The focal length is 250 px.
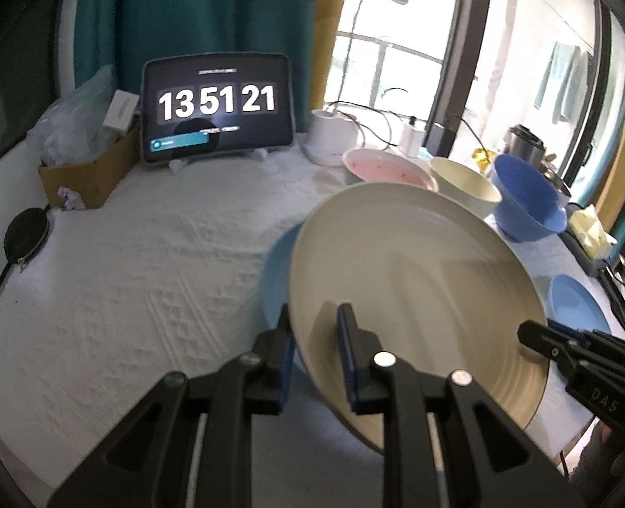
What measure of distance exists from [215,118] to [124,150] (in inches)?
5.88

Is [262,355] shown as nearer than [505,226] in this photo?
Yes

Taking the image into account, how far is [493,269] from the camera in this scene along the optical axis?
16.8 centimetres

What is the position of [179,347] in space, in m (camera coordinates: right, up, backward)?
(-0.095, -0.067, -0.154)

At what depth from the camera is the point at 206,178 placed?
0.314 meters

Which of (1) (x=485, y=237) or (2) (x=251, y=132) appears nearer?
(1) (x=485, y=237)

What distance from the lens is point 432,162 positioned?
1.051ft

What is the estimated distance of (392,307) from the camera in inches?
5.90

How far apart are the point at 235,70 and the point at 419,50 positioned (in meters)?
2.045

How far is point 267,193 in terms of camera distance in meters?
0.305

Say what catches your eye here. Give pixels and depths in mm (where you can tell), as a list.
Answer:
- blue plate [276, 272]: 186 mm
- tablet clock [216, 107]: 321 mm
- large cream plate [416, 280]: 165 mm
- cardboard box [87, 177]
- black round puck [27, 235]

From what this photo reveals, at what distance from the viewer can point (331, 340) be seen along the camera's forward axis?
0.116 meters

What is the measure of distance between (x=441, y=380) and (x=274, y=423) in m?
0.110

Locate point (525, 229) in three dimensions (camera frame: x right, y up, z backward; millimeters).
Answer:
(309, 34, -268)

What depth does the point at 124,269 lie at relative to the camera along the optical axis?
19.0 centimetres

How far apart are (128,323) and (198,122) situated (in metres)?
0.299

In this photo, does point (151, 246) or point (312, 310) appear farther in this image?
point (151, 246)

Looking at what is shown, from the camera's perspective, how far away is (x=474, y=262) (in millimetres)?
174
